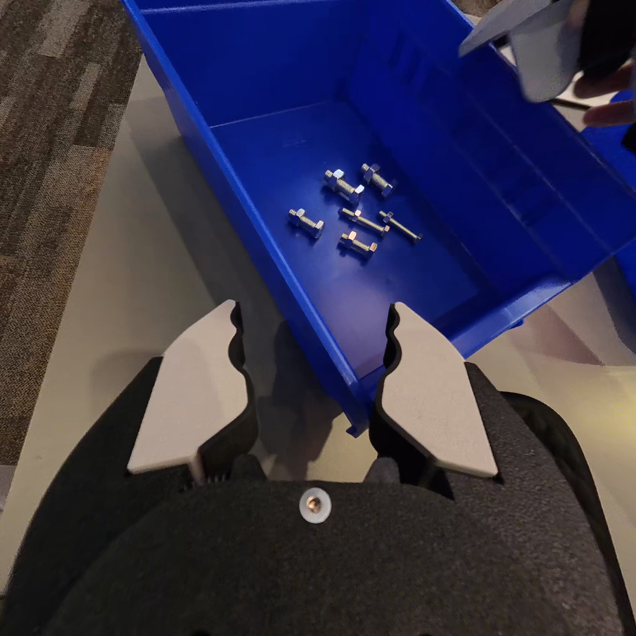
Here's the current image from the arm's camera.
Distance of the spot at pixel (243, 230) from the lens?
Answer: 16.0 centimeters
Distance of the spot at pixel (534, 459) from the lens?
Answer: 6.2 centimeters
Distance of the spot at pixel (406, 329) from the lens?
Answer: 10.5 centimeters
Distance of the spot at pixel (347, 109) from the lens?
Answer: 28.6 centimeters
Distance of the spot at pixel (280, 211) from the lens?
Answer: 22.8 centimeters
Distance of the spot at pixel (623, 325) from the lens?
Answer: 26.0 centimeters
